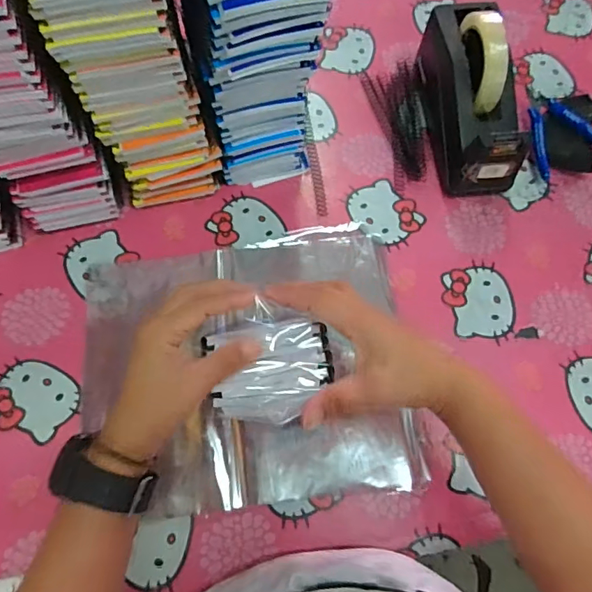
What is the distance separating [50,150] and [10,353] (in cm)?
21.0

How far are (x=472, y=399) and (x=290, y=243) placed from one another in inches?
10.76

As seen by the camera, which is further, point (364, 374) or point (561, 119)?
point (561, 119)

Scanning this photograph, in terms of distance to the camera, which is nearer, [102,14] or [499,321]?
[102,14]

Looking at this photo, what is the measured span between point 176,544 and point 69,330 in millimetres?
234

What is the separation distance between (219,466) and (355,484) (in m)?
0.129

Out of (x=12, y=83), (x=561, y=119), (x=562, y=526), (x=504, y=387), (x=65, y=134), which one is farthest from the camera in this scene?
(x=561, y=119)

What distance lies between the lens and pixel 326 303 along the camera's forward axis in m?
0.352

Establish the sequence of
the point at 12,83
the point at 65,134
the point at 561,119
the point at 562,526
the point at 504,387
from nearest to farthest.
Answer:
the point at 562,526 → the point at 12,83 → the point at 65,134 → the point at 504,387 → the point at 561,119

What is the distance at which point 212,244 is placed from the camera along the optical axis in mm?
541

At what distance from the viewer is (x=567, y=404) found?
0.499m

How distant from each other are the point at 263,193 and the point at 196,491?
324 mm

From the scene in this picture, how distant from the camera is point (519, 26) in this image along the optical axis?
2.157 feet

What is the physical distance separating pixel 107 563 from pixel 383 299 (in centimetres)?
34.2

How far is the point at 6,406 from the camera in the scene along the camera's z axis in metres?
0.480

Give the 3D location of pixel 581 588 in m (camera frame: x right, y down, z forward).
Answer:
(0.171, 0.174, 0.302)

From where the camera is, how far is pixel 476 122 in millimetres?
521

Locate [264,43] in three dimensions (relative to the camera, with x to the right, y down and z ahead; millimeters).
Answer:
(-25, -201, 378)

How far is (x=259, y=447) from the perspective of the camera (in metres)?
0.477

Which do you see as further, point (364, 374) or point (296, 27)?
point (296, 27)

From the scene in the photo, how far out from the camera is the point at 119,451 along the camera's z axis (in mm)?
310

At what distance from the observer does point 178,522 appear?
0.455 meters

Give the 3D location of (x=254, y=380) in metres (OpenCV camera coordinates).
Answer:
(-0.032, 0.062, 0.369)
